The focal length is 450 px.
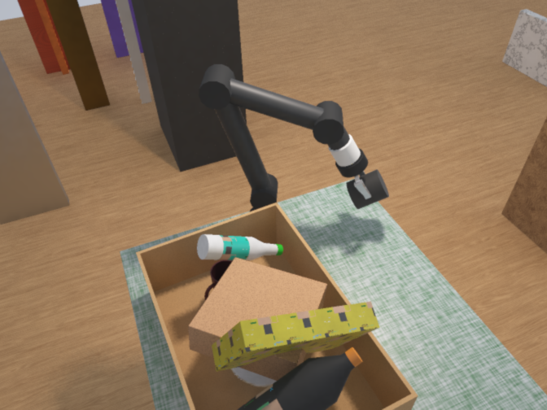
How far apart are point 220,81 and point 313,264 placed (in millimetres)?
499

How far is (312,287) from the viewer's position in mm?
1029

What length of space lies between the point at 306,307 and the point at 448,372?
0.392 meters

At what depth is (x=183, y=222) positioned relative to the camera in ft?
7.717

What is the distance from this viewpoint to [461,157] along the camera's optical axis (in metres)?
2.692

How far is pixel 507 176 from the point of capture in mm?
2562

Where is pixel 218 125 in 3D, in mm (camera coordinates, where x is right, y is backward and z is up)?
(-314, -2544, 451)

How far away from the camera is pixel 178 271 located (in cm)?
123.6

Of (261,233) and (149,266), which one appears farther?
(261,233)

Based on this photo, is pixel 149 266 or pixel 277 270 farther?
pixel 149 266

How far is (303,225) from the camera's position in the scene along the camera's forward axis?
141.9 centimetres

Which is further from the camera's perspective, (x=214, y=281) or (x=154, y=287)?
(x=154, y=287)

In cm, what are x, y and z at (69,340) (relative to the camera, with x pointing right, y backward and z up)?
(-86.0, -186.9, -57.1)

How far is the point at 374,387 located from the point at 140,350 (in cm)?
113.8

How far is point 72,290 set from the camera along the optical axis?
2.054 meters

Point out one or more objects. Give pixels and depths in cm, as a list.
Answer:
- mug (373, 188): 127.0 cm
- box (293, 333): 79.5 cm
- bottle (234, 247): 109.0 cm

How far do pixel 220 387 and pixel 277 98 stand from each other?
709mm

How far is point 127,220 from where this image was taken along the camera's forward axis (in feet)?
7.773
